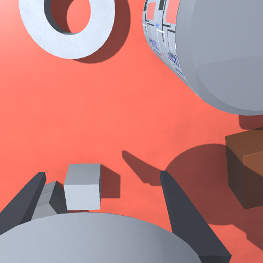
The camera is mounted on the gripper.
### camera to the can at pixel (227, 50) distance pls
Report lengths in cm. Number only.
8.3

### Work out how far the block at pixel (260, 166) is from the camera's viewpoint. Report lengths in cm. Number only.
20.6

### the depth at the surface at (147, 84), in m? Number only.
0.200

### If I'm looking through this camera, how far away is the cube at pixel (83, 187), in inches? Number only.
8.2

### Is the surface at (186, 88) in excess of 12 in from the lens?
no

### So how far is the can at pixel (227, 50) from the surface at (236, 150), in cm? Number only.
15.0

